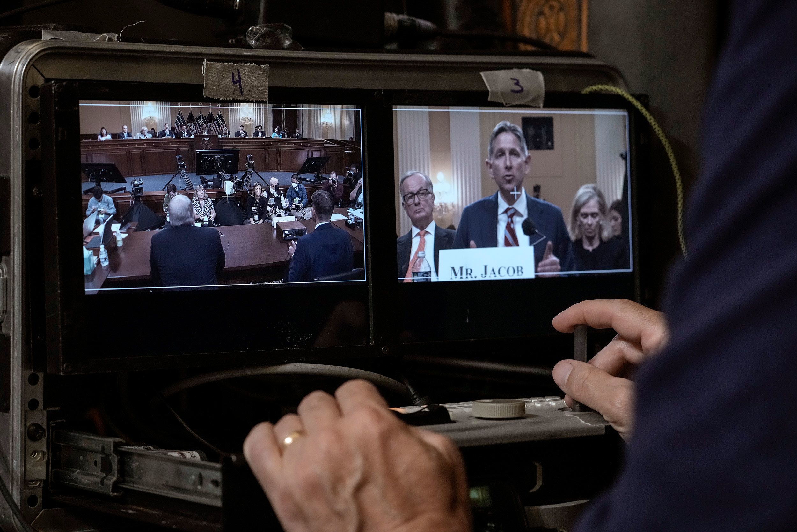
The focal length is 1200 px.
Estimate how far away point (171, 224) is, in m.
0.851
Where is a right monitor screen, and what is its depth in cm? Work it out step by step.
Location: (510, 194)
Endpoints: (398, 194), (627, 194)
Size in the image = 627 - 398 = 229 px
True size: about 17.9 cm
Depth = focal length * true size / size in the image = 1200 * 17.9 / 229 = 93.8 cm
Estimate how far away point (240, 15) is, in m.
0.942
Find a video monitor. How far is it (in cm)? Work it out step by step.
Location: (224, 214)
Endpoints: (80, 193), (360, 195)
Size in the image = sqrt((360 - 80)^2 + (195 - 193)^2) = 280 px
True size: about 20.2 cm
Depth = focal length * true size / size in the image = 1200 * 20.2 / 280 = 86.6 cm
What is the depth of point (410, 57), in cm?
91.9
